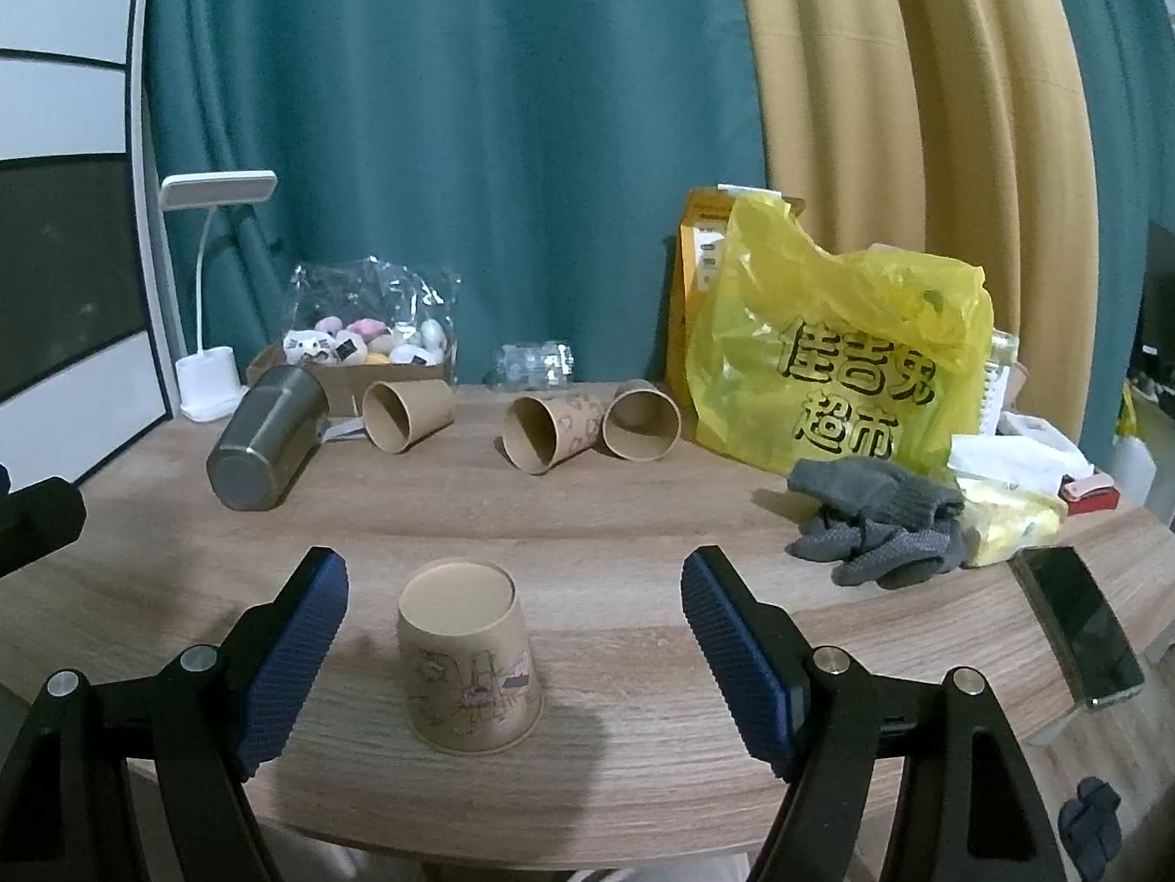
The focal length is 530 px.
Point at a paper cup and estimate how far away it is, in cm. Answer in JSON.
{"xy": [405, 403], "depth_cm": 50.7}
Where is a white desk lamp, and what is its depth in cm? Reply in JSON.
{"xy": [211, 388], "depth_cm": 63.6}
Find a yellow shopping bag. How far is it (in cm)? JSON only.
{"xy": [818, 354], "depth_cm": 43.5}
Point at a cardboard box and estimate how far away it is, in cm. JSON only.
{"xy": [343, 385], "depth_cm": 58.1}
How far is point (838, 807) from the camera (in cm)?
4.3
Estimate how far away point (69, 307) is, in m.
0.432
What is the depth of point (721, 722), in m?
0.223
